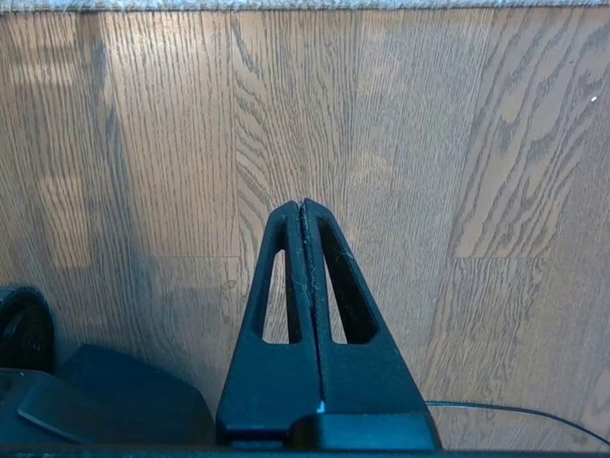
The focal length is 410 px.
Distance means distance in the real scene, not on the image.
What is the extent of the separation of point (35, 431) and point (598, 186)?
0.600 metres

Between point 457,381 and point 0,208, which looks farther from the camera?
point 457,381

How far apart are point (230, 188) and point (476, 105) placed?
0.893 feet

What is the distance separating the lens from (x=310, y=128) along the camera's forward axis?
435mm

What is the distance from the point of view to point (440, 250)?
500 millimetres

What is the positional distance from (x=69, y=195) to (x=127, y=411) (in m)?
0.252

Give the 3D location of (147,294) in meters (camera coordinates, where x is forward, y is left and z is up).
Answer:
(0.508, 0.203, -0.084)

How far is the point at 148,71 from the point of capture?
403 millimetres

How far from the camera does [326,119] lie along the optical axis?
1.418 feet

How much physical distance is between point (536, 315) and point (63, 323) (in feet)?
2.026

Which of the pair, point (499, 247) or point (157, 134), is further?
point (499, 247)

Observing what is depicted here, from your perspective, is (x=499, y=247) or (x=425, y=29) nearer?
(x=425, y=29)

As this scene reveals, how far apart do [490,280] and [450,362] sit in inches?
5.10

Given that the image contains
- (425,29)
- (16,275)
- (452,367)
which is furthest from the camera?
(452,367)

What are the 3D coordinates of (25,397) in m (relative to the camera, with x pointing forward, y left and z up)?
(0.312, 0.229, -0.137)

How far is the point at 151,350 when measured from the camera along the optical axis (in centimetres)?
54.4

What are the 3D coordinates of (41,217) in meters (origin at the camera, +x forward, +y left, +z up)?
(0.460, 0.315, 0.013)

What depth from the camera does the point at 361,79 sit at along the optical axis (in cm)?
41.8

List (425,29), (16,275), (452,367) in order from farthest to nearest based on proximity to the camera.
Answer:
(452,367)
(16,275)
(425,29)

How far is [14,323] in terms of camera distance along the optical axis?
43.0cm

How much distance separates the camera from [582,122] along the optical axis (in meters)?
0.452

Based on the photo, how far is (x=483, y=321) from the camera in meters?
0.544

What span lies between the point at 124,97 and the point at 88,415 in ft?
1.013
